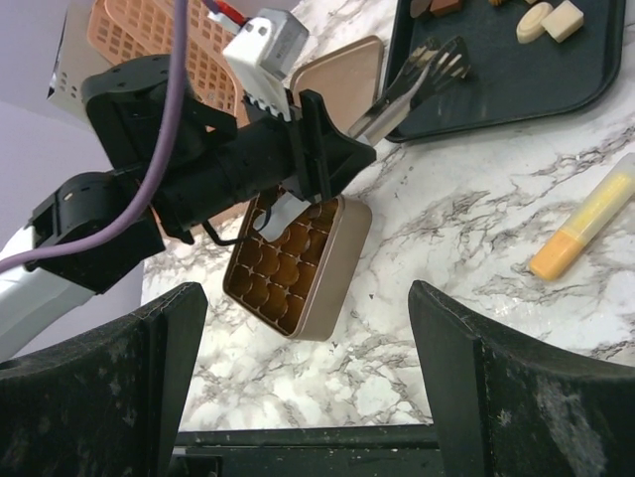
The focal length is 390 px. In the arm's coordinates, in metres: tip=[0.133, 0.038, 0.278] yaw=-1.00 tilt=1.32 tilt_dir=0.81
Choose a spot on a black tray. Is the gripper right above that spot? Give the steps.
Black tray: at (541, 79)
Spot straight below the gripper: (534, 340)
Gap right in the image ≈ 0.055 m
Gap up in the image ≈ 0.241 m
Image right, in the arm's axes = (cos(yaw), sin(yaw)) = (cos(-1.00), sin(-1.00)) = (0.540, -0.841)
Image up, in the arm's axes = (-sin(yaw), cos(yaw)) = (0.841, 0.540)
Move = gap right × image right + gap up × image up = 0.055 × (0.540, -0.841) + 0.241 × (0.841, 0.540) = (0.232, 0.084) m
Target = tip + move = (0.133, 0.038) + (0.232, 0.084) = (0.365, 0.122) m
Length of the move = √(0.232² + 0.084²) = 0.247 m
Lined up (within 0.02 m)? 0.247 ≥ 0.02, so no
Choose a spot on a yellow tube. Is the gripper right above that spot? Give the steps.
Yellow tube: at (616, 189)
Spot straight below the gripper: (534, 340)
Gap right in the image ≈ 0.085 m
Gap up in the image ≈ 0.107 m
Image right, in the arm's axes = (cos(yaw), sin(yaw)) = (cos(-1.00), sin(-1.00)) = (0.540, -0.841)
Image up, in the arm's axes = (-sin(yaw), cos(yaw)) = (0.841, 0.540)
Move = gap right × image right + gap up × image up = 0.085 × (0.540, -0.841) + 0.107 × (0.841, 0.540) = (0.136, -0.014) m
Target = tip + move = (0.133, 0.038) + (0.136, -0.014) = (0.269, 0.024) m
Length of the move = √(0.136² + (-0.014)²) = 0.137 m
Lined up (within 0.02 m)? 0.137 ≥ 0.02, so no
